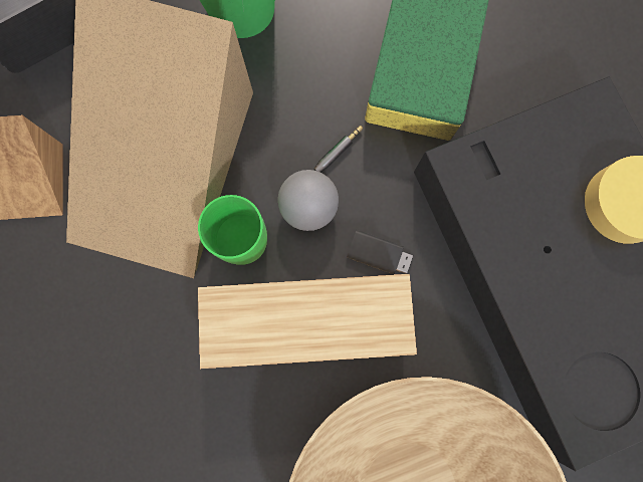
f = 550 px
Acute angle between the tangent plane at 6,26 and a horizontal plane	89°
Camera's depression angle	81°
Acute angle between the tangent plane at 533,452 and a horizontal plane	68°
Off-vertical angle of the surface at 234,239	90°
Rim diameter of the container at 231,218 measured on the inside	39 millimetres
